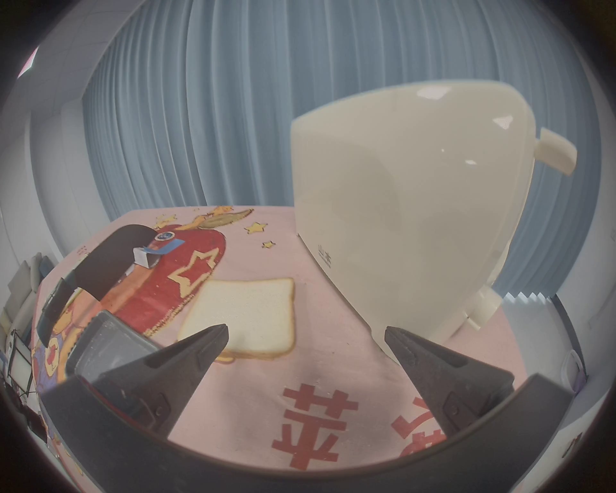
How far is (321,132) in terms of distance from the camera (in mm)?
117

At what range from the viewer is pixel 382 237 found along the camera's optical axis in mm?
87

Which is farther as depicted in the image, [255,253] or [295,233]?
[295,233]

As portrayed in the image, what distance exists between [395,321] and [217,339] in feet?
0.345

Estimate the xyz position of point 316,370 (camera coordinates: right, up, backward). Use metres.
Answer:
(0.007, -0.087, -0.100)

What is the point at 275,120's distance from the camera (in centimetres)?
66.4

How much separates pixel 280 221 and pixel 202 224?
0.176 metres

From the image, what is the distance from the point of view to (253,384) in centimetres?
9.2

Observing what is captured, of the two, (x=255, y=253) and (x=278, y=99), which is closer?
(x=255, y=253)

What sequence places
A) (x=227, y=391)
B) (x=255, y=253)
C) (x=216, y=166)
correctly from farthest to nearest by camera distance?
(x=216, y=166), (x=255, y=253), (x=227, y=391)

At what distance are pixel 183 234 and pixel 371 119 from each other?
0.360 metres

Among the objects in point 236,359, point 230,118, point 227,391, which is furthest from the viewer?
point 230,118

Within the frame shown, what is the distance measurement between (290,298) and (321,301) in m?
0.030

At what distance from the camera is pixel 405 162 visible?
0.063m

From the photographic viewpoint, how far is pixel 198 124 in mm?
716

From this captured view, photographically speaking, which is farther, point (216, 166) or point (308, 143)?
point (216, 166)

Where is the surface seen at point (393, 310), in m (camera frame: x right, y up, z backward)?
(0.052, -0.038, -0.090)

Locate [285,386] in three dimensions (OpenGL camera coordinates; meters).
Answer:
(-0.015, -0.095, -0.092)

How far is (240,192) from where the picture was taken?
3.066ft

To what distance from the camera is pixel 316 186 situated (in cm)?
15.2

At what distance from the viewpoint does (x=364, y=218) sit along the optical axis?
0.097m

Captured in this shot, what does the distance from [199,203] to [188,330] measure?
1165 millimetres
